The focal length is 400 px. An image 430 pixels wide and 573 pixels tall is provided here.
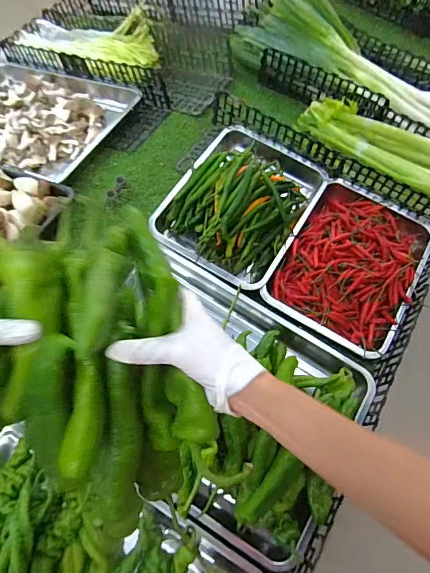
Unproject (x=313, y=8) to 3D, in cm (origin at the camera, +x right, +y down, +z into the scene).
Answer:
(24.2, -67.8, 99.5)

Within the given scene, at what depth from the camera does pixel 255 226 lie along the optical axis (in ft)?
2.755

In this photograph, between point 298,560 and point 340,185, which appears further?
point 340,185

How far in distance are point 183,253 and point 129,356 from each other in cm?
53.1

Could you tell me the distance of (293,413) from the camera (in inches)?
13.10

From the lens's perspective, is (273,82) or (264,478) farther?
(273,82)

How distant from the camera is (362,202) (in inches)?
35.99

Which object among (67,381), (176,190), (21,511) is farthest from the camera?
(176,190)

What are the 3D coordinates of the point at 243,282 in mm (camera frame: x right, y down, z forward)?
(59, -7, 821)

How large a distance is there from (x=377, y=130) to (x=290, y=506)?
847 mm

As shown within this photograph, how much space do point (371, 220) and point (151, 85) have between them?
0.641 m

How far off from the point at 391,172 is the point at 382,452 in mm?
795

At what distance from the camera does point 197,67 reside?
3.563ft

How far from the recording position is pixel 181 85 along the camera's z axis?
110.3cm

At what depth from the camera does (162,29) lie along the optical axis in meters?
1.103

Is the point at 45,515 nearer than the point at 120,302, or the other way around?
the point at 120,302

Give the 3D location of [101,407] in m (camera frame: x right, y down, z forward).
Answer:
(-0.096, 0.103, 0.335)

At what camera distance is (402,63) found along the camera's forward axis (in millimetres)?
1040

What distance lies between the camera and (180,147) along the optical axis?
99.0cm

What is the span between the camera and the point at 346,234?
0.846m

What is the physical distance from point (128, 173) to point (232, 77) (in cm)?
41.1

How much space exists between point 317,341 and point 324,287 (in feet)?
0.366

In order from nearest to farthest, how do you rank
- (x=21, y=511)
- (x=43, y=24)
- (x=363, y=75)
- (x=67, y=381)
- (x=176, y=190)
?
(x=67, y=381) → (x=21, y=511) → (x=176, y=190) → (x=363, y=75) → (x=43, y=24)
